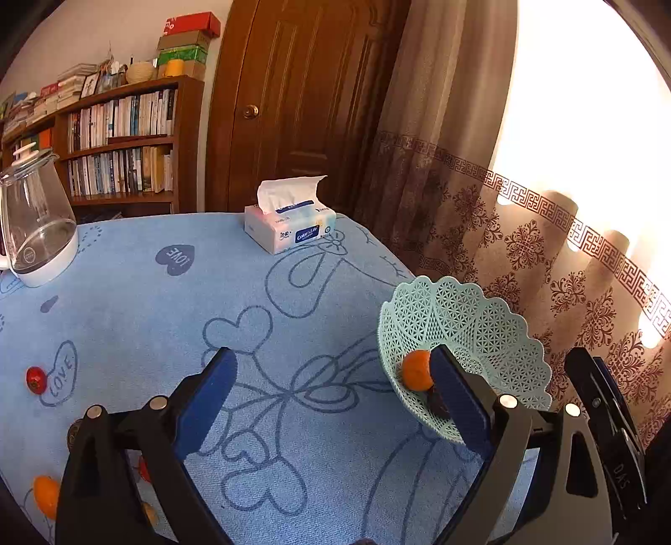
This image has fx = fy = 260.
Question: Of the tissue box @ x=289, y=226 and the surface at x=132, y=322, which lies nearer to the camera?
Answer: the surface at x=132, y=322

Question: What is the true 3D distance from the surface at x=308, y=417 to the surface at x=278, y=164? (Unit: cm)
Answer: about 120.1 cm

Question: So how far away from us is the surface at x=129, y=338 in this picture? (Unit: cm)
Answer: about 20.4 cm

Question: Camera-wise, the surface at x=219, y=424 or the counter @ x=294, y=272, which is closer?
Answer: the surface at x=219, y=424

